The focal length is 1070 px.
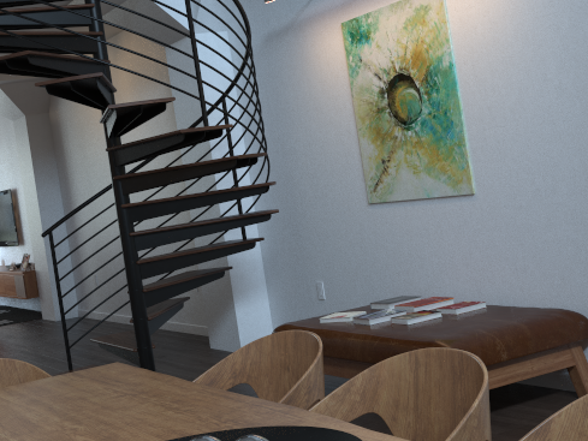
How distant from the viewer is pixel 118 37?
416 inches

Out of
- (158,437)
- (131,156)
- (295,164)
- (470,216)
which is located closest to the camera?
(158,437)

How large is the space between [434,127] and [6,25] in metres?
2.74

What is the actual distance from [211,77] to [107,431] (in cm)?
590

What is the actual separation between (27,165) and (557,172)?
895 centimetres

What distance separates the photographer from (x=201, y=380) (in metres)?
3.52

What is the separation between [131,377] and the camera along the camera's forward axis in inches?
136

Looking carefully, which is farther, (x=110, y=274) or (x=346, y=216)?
(x=110, y=274)

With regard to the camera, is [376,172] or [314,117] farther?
[314,117]

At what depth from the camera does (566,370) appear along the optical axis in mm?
5653

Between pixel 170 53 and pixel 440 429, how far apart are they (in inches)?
255

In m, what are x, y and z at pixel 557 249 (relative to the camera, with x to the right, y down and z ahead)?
(1.35, 0.15, 5.56)

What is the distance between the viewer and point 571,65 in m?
5.26

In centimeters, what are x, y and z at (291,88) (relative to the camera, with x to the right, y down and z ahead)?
(-2, -96, 769)

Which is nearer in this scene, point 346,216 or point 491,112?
point 491,112

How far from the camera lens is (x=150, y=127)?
1016 cm

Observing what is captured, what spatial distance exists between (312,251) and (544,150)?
2610 mm

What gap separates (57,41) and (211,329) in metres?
3.19

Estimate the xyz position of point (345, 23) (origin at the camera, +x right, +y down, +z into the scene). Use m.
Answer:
(0.34, -1.29, 6.92)

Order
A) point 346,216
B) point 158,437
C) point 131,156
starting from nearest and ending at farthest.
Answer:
point 158,437 → point 131,156 → point 346,216

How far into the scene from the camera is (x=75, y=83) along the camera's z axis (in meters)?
5.97

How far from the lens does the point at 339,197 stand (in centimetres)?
734

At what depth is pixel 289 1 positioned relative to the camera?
753cm
